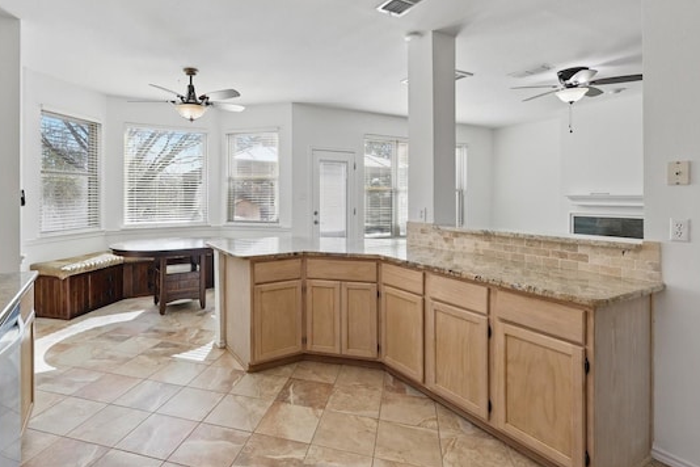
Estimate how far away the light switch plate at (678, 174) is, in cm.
193.7
